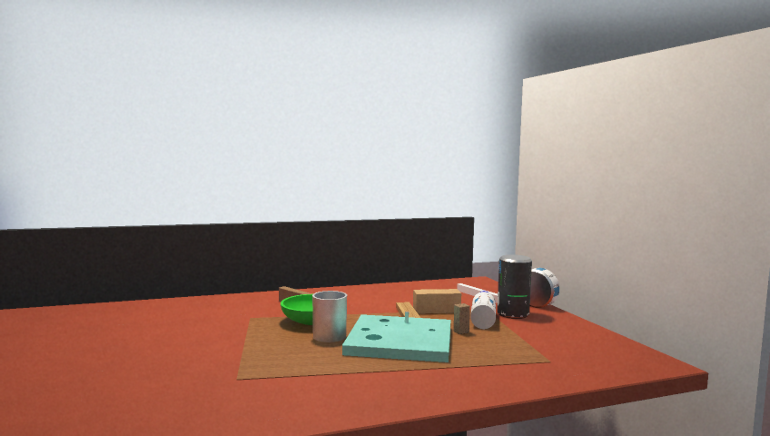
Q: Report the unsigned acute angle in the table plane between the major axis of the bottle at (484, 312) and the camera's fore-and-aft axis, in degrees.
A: 11
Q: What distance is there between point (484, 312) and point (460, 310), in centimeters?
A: 6
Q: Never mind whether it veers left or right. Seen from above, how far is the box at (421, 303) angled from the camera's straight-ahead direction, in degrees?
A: 83
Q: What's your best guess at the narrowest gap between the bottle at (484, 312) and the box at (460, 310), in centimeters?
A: 2
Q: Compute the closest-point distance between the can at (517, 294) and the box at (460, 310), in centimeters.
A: 13
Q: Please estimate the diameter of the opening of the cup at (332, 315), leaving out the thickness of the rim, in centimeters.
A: 6
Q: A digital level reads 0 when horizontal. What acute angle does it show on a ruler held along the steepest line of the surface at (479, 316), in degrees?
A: 90
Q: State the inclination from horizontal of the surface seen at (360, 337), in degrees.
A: 0
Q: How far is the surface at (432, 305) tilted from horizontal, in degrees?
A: 90
